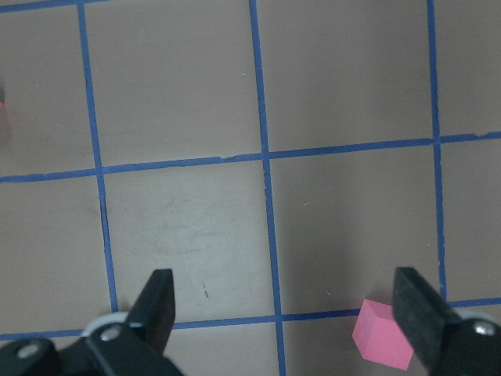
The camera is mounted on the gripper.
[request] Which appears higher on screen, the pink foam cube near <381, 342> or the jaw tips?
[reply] In the picture, the jaw tips appear higher than the pink foam cube near <381, 342>.
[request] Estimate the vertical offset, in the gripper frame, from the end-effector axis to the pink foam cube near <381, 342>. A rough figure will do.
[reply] Move 0.22 m down.
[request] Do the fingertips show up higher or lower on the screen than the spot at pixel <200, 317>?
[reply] In the 2D image, the fingertips appear higher than the spot at pixel <200, 317>.
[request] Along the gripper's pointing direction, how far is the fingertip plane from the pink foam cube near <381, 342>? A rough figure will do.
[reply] Roughly 0.28 m ahead of the tips.
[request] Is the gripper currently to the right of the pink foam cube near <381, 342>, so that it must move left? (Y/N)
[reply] N
